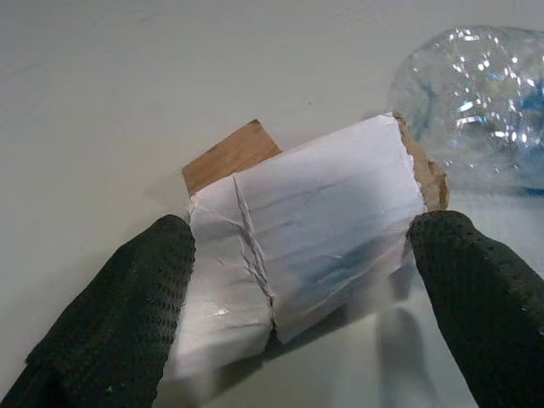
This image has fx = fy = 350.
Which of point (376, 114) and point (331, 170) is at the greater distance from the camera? Point (376, 114)
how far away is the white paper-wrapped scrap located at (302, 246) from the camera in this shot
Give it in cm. 9.7 centimeters
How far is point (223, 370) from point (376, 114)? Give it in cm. 12.2 centimeters
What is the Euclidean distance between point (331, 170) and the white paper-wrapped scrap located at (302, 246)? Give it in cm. 2.4 centimeters
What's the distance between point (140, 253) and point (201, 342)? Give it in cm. 3.6 centimeters
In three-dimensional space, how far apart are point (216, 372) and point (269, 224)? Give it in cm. 5.0 centimeters
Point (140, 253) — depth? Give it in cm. 7.5 centimeters
